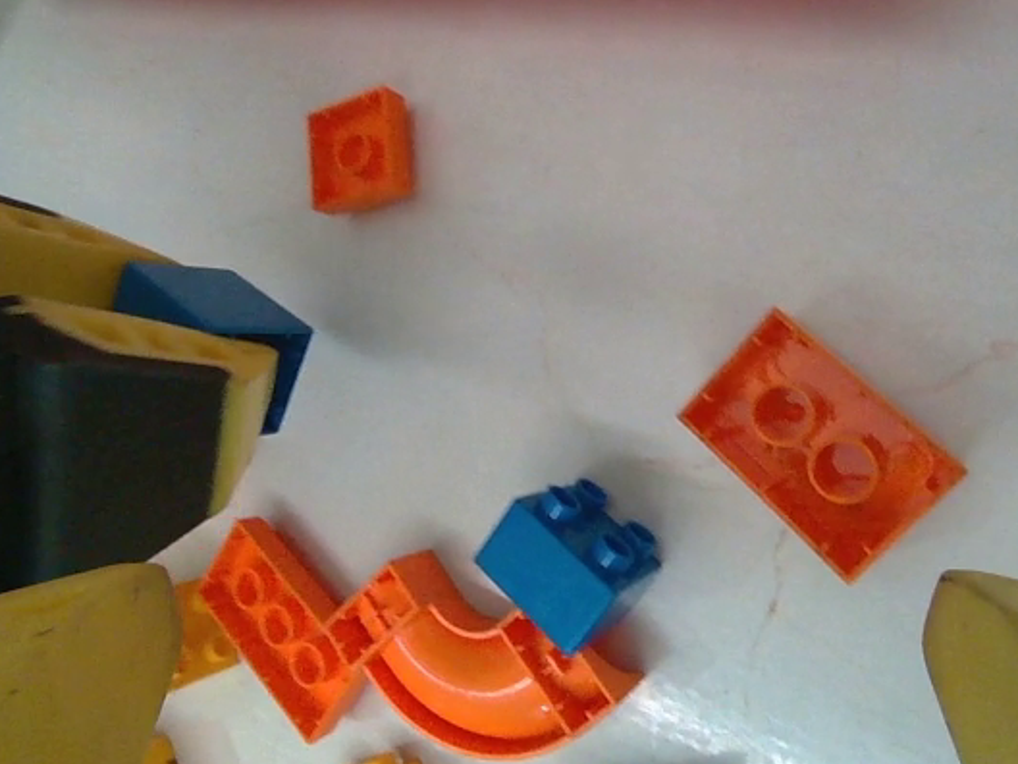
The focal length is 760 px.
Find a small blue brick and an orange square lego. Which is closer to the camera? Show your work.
Small blue brick: pixel (573, 566), depth ≈ 16.5 cm
Orange square lego: pixel (359, 136), depth ≈ 23.0 cm
Depths: 16.5 < 23.0
Answer: small blue brick
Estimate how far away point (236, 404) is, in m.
0.156
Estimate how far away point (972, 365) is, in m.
0.159
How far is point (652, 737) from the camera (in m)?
0.185
